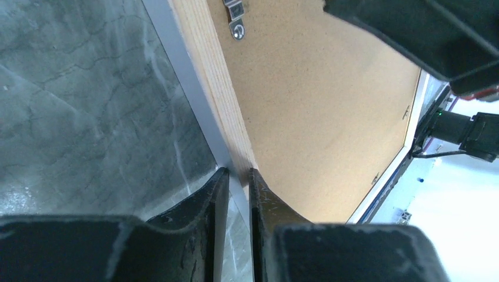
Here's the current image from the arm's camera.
Q1. I want to know how far the small metal clip located at (236, 22) is from the camera. Tell me briefly.
A1. Roughly 117 mm from the viewpoint.

Q2. hand lined up w/ the brown backing board located at (325, 82) to within 40 mm?
A2. No

Q3. Along the tool's pointing axis, how far past the tip is the brown backing board located at (325, 82)? Tell me briefly.
A3. 74 mm ahead.

